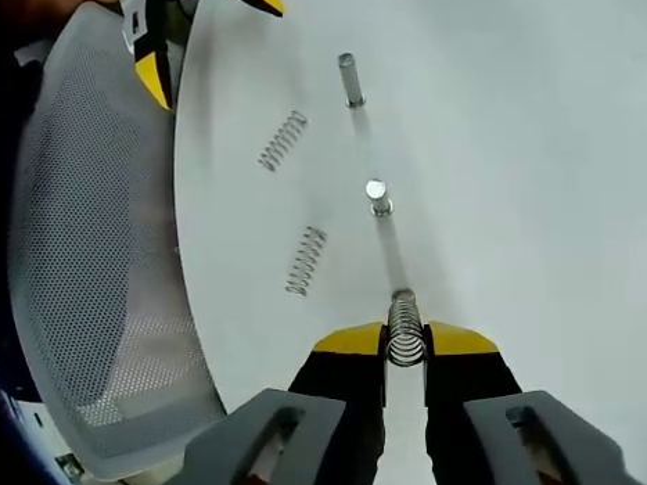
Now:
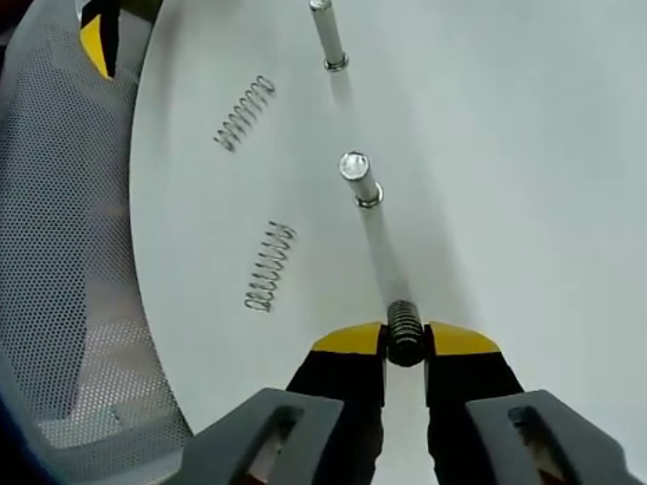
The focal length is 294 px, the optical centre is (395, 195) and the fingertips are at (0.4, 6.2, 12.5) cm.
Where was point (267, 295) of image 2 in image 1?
[303, 283]
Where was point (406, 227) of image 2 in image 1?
[410, 233]
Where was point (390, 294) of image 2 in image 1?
[396, 290]
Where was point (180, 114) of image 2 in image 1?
[221, 135]
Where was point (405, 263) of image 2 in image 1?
[411, 265]
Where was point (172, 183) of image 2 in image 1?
[218, 195]
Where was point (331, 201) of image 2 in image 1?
[353, 210]
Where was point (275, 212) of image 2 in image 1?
[309, 220]
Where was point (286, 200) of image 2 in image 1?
[317, 210]
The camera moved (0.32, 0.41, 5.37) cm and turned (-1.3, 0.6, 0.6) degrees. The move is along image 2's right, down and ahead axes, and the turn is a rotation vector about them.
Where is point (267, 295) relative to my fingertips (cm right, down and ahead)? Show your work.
Same point in image 1: (303, 283)
Lens distortion: too large to triangulate
Depth by eye ≈ 15.2 cm
Right of the camera ≈ -7.4 cm
Down from the camera ≈ 5.8 cm
From the fingertips = (right, down, depth) − fingertips = (-7.4, 5.8, 15.2) − (0.4, 6.2, 12.5) = (-7.8, -0.4, 2.7) cm
Between the fingers? no
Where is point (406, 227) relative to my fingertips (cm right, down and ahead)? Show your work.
Same point in image 1: (410, 233)
Lens distortion: small
Without the rotation = (410, 233) rotated by (1.3, -0.6, -0.6) degrees = (407, 226)
Disparity in x = 407 − 406 = 1 px, too small to triangulate
Depth by eye ≈ 16.1 cm
Right of the camera = (x − centre x) × depth ÷ focal length = (406 − 395) × 16.1 ÷ 294 = 0.6 cm
Down from the camera = (y − centre y) × depth ÷ focal length = (227 − 195) × 16.1 ÷ 294 = 1.8 cm
From the fingertips = (right, down, depth) − fingertips = (0.6, 1.8, 16.1) − (0.4, 6.2, 12.5) = (0.2, -4.4, 3.6) cm
Between the fingers? no
